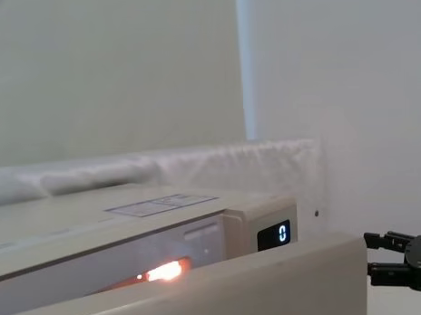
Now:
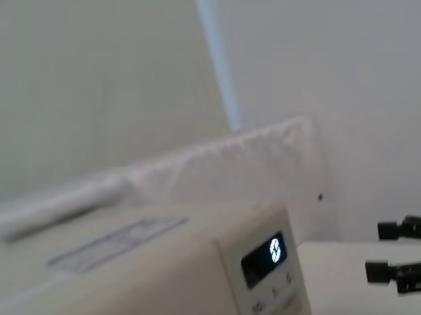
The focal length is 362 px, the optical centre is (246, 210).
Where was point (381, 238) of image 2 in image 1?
[365, 245]
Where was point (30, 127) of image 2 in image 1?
[79, 102]
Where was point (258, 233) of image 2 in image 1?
[273, 216]
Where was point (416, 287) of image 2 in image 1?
[386, 283]
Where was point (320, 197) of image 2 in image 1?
[317, 213]
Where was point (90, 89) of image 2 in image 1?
[134, 79]
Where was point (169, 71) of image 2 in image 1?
[203, 77]
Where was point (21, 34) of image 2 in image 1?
[88, 23]
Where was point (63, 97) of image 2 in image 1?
[110, 82]
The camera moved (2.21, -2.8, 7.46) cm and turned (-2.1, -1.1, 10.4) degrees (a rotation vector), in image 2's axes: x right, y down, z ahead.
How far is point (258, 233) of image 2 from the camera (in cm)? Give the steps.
Match in image 1: (273, 216)
Lens distortion: small
With the camera's turn undone = (273, 216) rotated by (2.1, 1.1, -10.4) degrees = (279, 197)
Disparity in y = 197 - 233 = -36 px
Pixels from centre = 197 - 210 = -13 px
Depth = (focal length * move down - pixels from centre * move ahead) / disparity = (362 * (-2.8) - (-13) * 7.46) / (-36) = (-1013.6 - (-96.98)) / (-36) = -916.62 / (-36) = 25.5 cm
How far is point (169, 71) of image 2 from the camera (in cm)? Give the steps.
Match in image 1: (203, 77)
Lens distortion: small
With the camera's turn undone = (203, 77) rotated by (2.1, 1.1, -10.4) degrees = (185, 72)
Disparity in x = 185 - 169 = 16 px
Pixels from centre = 185 - 246 = -61 px
Depth = (focal length * move right - pixels from centre * move ahead) / disparity = (362 * 2.21 - (-61) * 7.46) / 16 = (800.02 - (-455.06)) / 16 = 1255.08 / 16 = 78.4 cm
